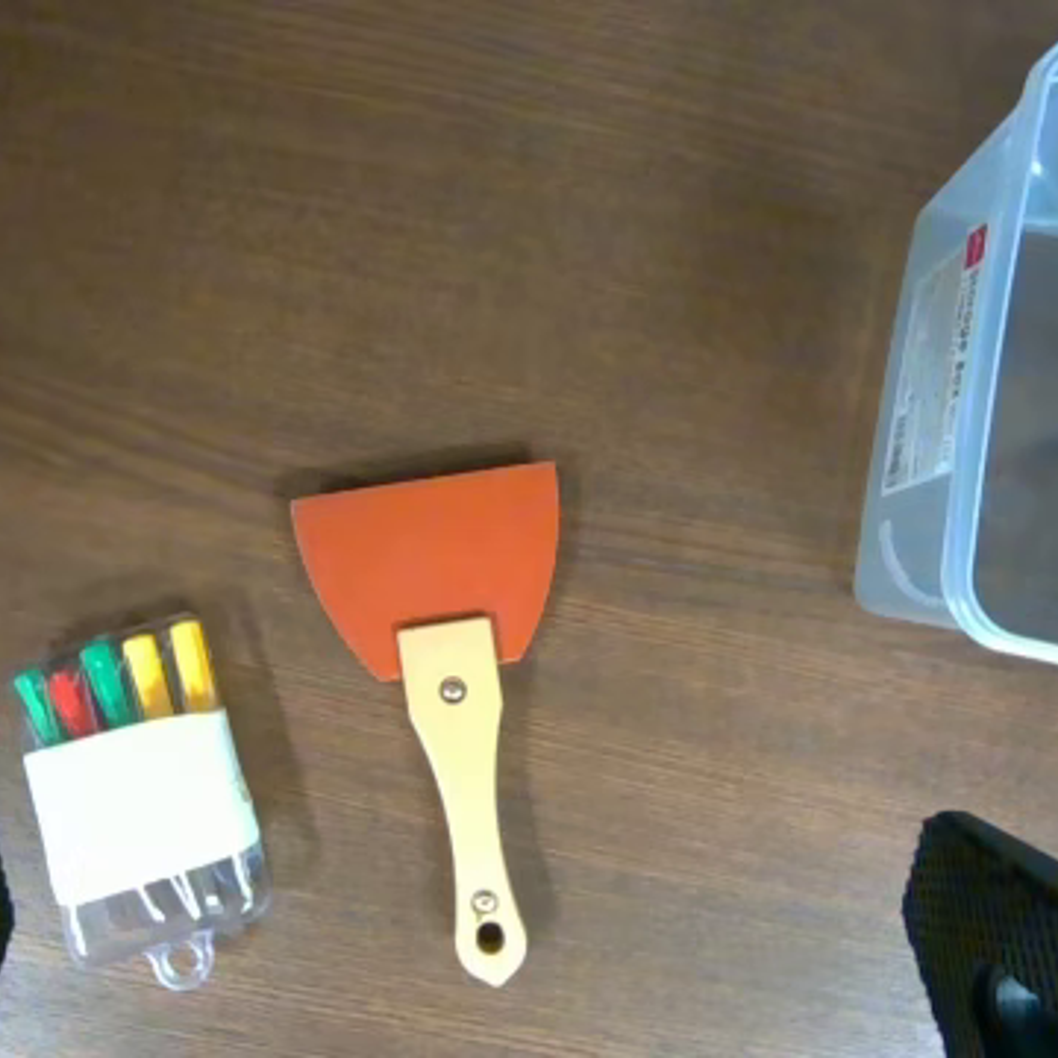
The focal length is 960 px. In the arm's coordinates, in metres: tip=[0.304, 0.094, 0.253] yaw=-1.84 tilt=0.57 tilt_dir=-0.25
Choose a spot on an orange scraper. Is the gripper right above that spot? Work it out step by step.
Orange scraper: at (433, 548)
Going straight down, the gripper lands at: (468, 701)
Error right in the picture ≈ -0.013 m
Error up in the picture ≈ 0.055 m
Picture right, in the arm's axes = (cos(yaw), sin(yaw)) = (cos(-1.84), sin(-1.84)) = (-0.266, -0.964)
Picture up, in the arm's axes = (-sin(yaw), cos(yaw)) = (0.964, -0.266)
Move = error right · picture right + error up · picture up = -0.013 · (-0.266, -0.964) + 0.055 · (0.964, -0.266) = (0.056, -0.002) m
New position = tip + move = (0.304, 0.094) + (0.056, -0.002) = (0.360, 0.092) m
Distance to move = √(0.056² + (-0.002)²) = 0.056 m
Lined up (within 0.02 m)? 0.056 ≥ 0.02, so no
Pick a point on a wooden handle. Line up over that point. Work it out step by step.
Wooden handle: at (451, 665)
Going straight down, the gripper lands at: (468, 701)
Error right in the picture ≈ -0.007 m
Error up in the picture ≈ 0.013 m
Picture right, in the arm's axes = (cos(yaw), sin(yaw)) = (cos(-1.84), sin(-1.84)) = (-0.266, -0.964)
Picture up, in the arm's axes = (-sin(yaw), cos(yaw)) = (0.964, -0.266)
Move = error right · picture right + error up · picture up = -0.007 · (-0.266, -0.964) + 0.013 · (0.964, -0.266) = (0.014, 0.003) m
New position = tip + move = (0.304, 0.094) + (0.014, 0.003) = (0.318, 0.097) m
Distance to move = √(0.014² + 0.003²) = 0.014 m
Lined up already (within 0.02 m)? 0.014 < 0.02, so yes
